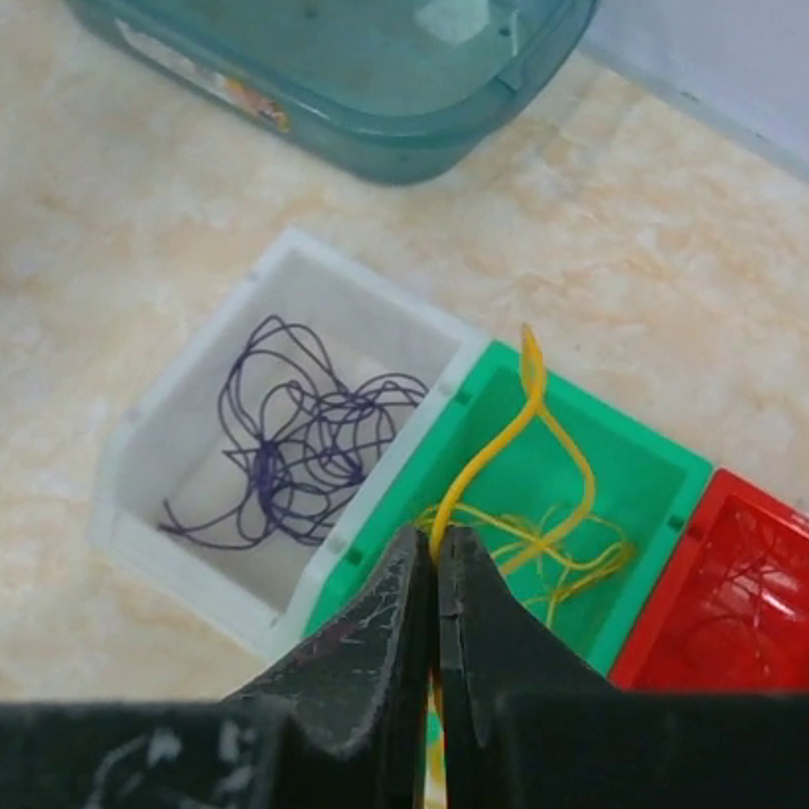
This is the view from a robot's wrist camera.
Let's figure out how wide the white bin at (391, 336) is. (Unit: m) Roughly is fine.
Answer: 0.12 m
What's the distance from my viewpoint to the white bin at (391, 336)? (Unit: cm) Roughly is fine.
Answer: 45 cm
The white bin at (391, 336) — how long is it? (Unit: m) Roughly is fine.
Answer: 0.18 m
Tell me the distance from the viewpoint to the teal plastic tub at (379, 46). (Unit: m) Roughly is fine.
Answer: 0.58 m
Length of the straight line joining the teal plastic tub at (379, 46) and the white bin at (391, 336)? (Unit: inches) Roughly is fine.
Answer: 10 in
